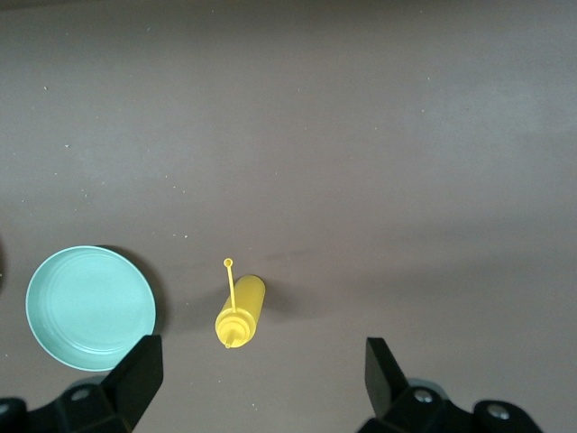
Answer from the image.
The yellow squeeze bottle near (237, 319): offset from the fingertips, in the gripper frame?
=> left 0.047 m, then down 0.082 m, then forward 0.223 m
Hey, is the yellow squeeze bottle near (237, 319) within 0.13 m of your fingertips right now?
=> no
